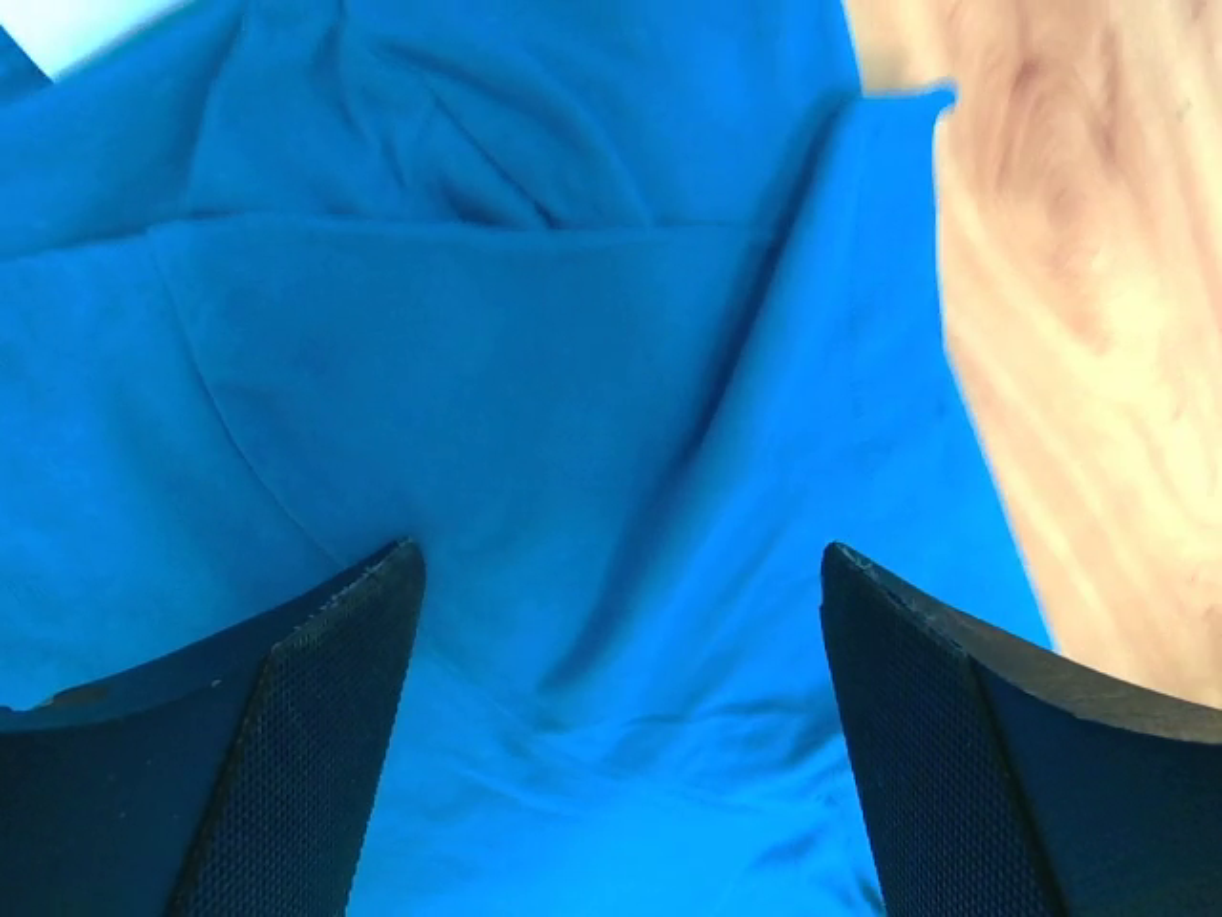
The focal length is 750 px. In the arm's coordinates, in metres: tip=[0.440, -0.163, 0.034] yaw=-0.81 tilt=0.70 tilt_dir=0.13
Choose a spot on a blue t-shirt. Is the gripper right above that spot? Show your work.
Blue t-shirt: at (548, 291)
Going straight down, the gripper lands at: (576, 528)
Gap right in the picture ≈ -0.007 m
Gap up in the picture ≈ 0.052 m
Picture right, in the arm's axes = (cos(yaw), sin(yaw)) = (cos(-0.81), sin(-0.81)) = (0.689, -0.724)
Picture up, in the arm's axes = (-sin(yaw), cos(yaw)) = (0.724, 0.689)
Move = gap right × picture right + gap up × picture up = -0.007 × (0.689, -0.724) + 0.052 × (0.724, 0.689) = (0.033, 0.041) m
Target = tip + move = (0.440, -0.163) + (0.033, 0.041) = (0.473, -0.122) m
Length of the move = √(0.033² + 0.041²) = 0.053 m
Lined up (within 0.02 m)? 0.053 ≥ 0.02, so no
